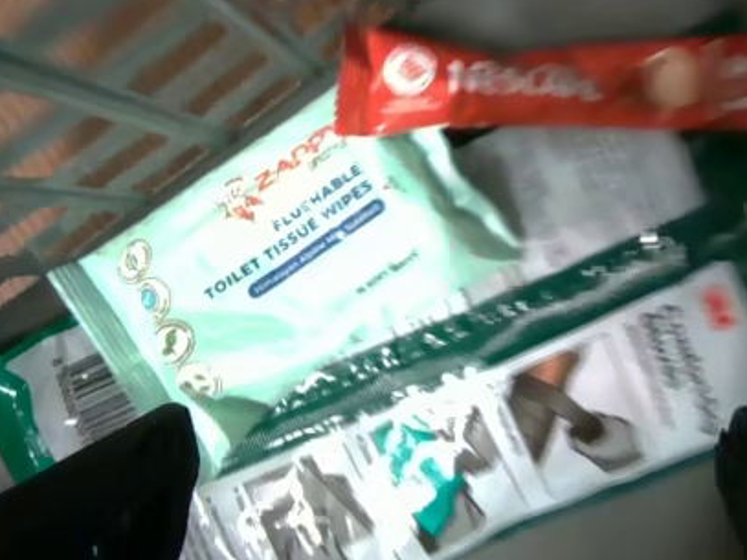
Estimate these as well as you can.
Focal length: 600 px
### Cutting the photo along a vertical line between the red snack packet at pixel 733,83 and the printed barcode at pixel 105,412, which half, left or right, would the red snack packet at pixel 733,83 end up in?
right

### If the red snack packet at pixel 733,83 were turned to face away from the printed barcode at pixel 105,412, which way would it face in the image, left or right?
right

### If you swept your eyes down from the top edge of the picture, which of the pale green packet at pixel 329,235 or the printed barcode at pixel 105,412 would you come to first?
the pale green packet

